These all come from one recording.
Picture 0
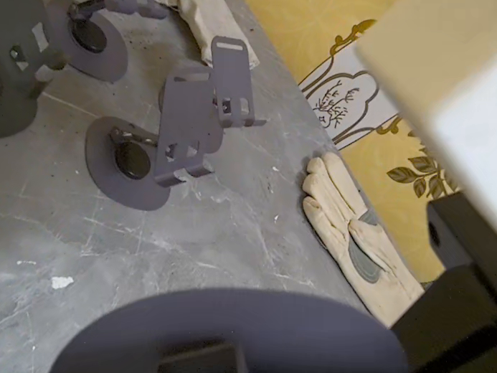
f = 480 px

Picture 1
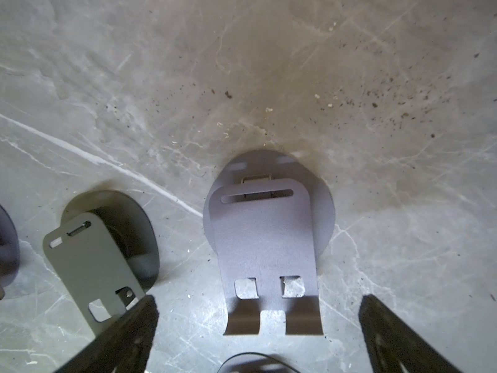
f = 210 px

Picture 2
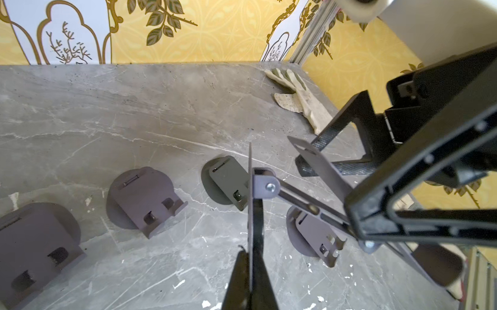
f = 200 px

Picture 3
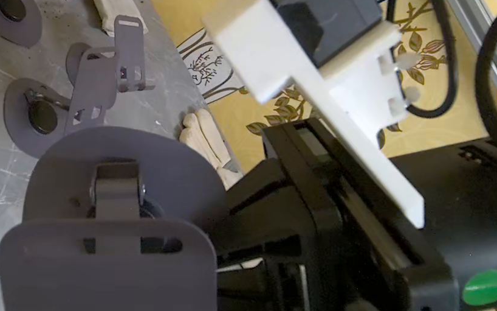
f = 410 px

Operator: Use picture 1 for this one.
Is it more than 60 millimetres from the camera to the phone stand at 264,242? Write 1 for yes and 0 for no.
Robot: 1
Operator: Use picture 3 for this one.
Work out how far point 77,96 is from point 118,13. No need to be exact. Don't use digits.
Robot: two hundred sixty-three millimetres
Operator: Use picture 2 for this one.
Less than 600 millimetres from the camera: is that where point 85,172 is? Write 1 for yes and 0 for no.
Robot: 1
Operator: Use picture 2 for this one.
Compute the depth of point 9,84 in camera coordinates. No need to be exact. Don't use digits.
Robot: two hundred eighty-two millimetres
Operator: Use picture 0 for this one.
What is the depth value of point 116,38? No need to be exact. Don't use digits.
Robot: four hundred seventy-three millimetres
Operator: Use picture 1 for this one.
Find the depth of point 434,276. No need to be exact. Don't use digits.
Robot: one hundred twenty-seven millimetres
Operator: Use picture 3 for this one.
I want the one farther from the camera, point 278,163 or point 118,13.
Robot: point 118,13
